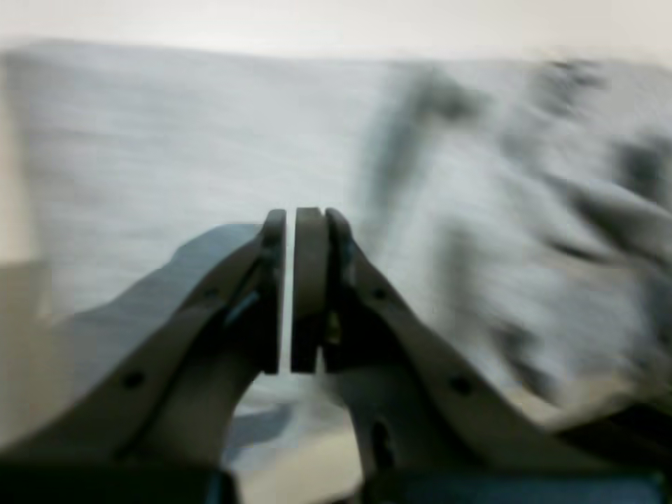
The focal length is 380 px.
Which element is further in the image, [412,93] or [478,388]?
[412,93]

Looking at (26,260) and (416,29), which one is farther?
(416,29)

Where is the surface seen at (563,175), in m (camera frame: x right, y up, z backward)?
(0.138, 0.047, -0.244)

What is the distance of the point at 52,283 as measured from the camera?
0.437ft

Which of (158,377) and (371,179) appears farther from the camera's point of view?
(371,179)

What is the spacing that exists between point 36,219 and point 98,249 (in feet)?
0.07

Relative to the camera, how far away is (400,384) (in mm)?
70

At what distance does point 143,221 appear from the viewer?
0.14 metres

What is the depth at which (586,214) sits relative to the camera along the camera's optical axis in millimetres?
258

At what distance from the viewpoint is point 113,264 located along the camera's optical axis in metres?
0.14

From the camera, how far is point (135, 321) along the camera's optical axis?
148 millimetres

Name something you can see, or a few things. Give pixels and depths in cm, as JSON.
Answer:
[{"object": "blurred shirt", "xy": [199, 139], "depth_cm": 14.7}]

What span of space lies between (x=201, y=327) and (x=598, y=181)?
276mm

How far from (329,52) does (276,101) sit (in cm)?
3.2

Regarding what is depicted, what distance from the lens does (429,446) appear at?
6.2cm

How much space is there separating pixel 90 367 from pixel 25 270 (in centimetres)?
4.4

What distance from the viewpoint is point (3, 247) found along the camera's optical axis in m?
0.12

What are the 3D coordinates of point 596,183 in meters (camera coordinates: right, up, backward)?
(0.166, 0.044, -0.257)
